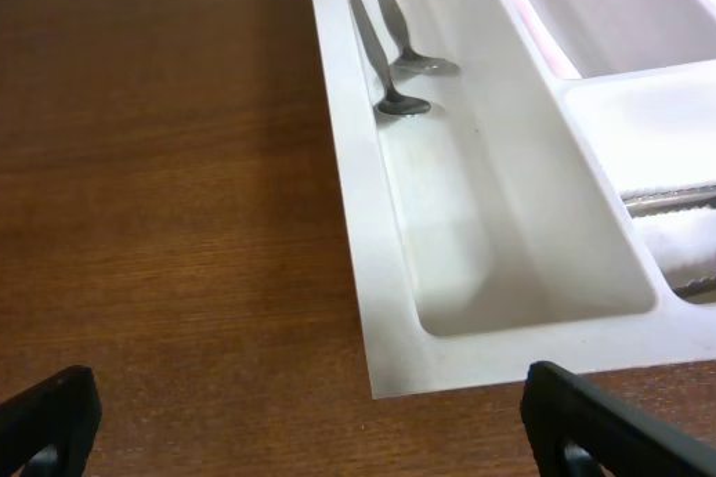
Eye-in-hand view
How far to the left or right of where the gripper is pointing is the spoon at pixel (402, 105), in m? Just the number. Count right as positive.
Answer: 0.049
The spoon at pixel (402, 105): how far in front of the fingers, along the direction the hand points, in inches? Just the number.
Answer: 7.2
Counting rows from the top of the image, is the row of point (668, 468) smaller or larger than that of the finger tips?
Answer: larger
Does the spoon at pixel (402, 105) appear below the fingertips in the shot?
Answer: no
